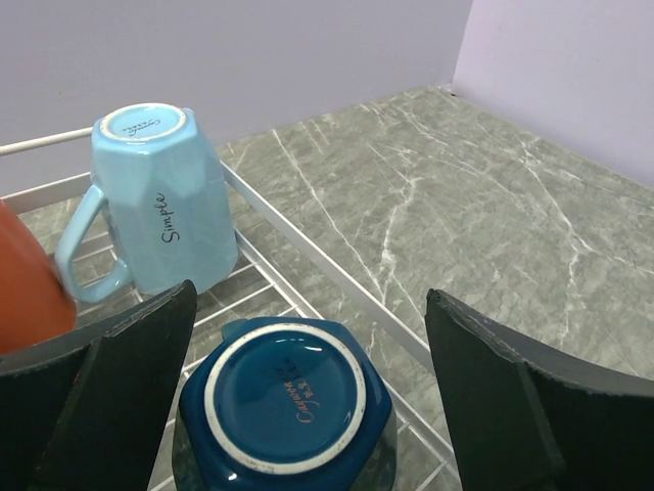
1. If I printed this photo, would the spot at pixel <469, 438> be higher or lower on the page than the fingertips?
Lower.
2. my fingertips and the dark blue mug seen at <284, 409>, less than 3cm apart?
No.
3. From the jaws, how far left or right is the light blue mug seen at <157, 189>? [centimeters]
left by 8.9
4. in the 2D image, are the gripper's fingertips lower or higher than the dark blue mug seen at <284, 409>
Higher.
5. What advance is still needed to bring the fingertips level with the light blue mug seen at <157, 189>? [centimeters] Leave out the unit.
8.4
